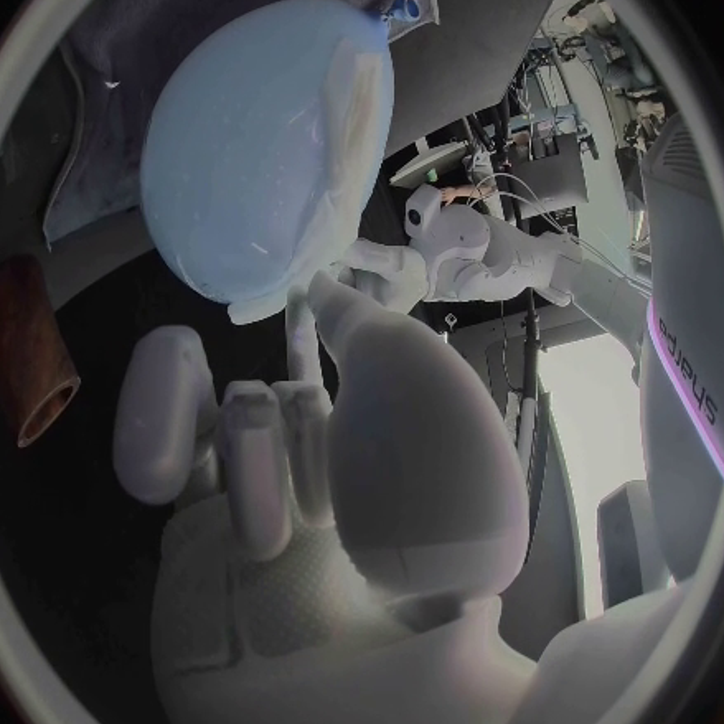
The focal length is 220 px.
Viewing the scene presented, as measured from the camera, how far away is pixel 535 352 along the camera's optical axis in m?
0.584

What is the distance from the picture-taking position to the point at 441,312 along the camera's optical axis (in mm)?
2663

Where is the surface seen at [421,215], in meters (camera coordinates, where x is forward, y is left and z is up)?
(0.250, -0.076, 0.146)

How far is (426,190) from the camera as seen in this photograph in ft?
0.828

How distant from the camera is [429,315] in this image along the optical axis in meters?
2.613

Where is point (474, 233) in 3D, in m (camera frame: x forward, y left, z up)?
(0.259, -0.152, 0.136)

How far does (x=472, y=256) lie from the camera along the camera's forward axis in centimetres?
26.4

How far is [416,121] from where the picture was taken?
1.259 ft

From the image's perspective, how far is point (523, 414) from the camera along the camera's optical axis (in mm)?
537

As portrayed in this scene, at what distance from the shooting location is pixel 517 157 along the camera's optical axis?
89.8cm

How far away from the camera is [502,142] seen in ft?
1.683
